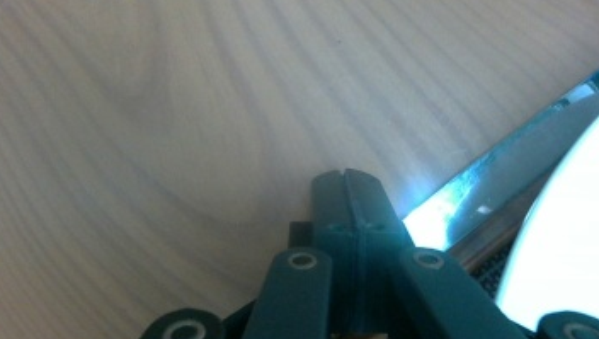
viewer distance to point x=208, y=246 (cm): 11.3
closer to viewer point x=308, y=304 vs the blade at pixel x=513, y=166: point x=308, y=304
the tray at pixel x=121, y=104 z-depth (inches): 4.8
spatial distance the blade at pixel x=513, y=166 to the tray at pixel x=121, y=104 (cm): 12.4
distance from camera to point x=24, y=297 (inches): 4.5
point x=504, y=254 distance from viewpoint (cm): 10.8
